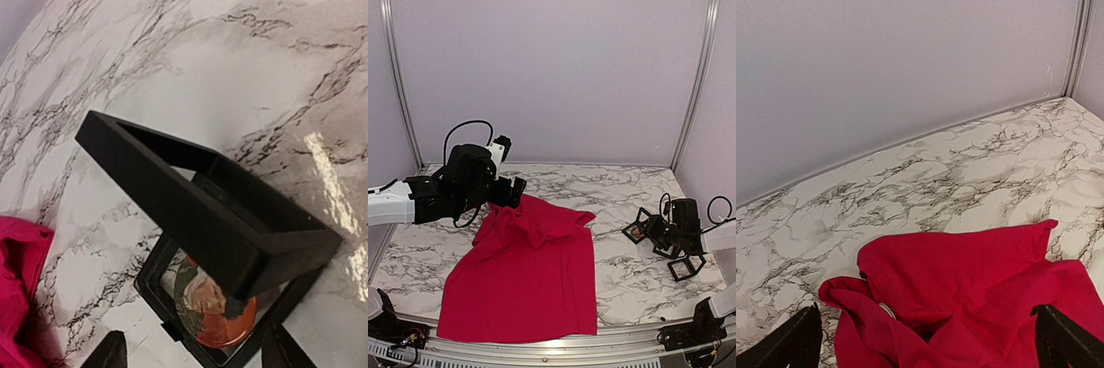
| in-hand camera vertical offset from the tool axis to the small black case at 176,181 | 0.059 metres up. |
| the small black case at 176,181 depth from viewpoint | 0.065 metres. |
